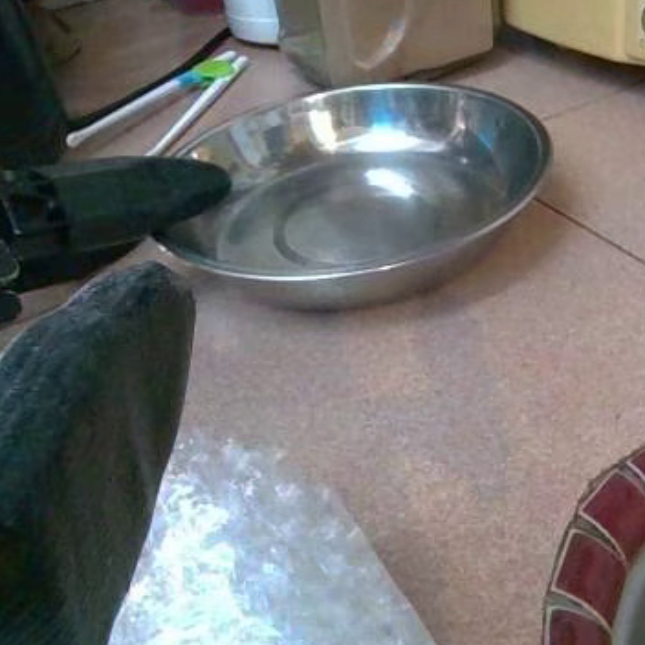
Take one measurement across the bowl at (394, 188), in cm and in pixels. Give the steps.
Real size: about 15.0 cm
Opposite edges: (174, 226), (550, 163)
Size in the image = sqrt((550 - 174)^2 + (226 - 163)^2) = 381 px
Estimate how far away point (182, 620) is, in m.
0.134
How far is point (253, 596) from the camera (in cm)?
13.3
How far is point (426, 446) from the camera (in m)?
0.214
